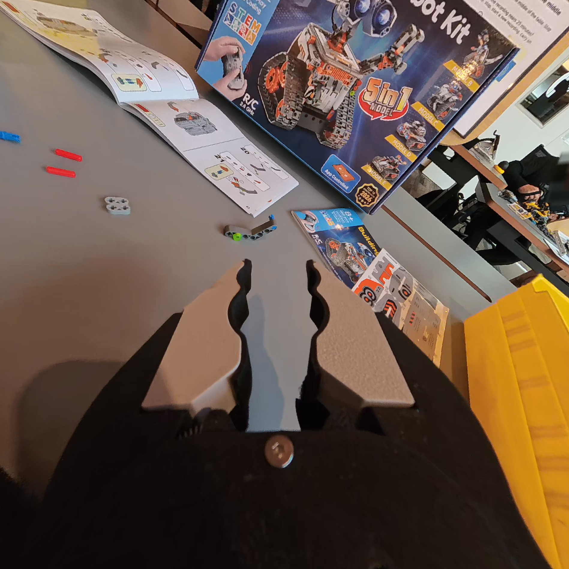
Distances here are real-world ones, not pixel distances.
Tell me the distance between the spot at pixel <28, 199> and the spot at pixel <507, 146>. Approx. 485 cm.
Let me check the distance from the spot at pixel <467, 373> to the spot at pixel <52, 105>. Approx. 51 cm.
How far is the spot at pixel <507, 146> from where the picture was taken? Approx. 331 cm.
Is the spot at pixel <349, 92> more in the foreground than the spot at pixel <52, 105>? Write 1 for yes and 0 for no. 0
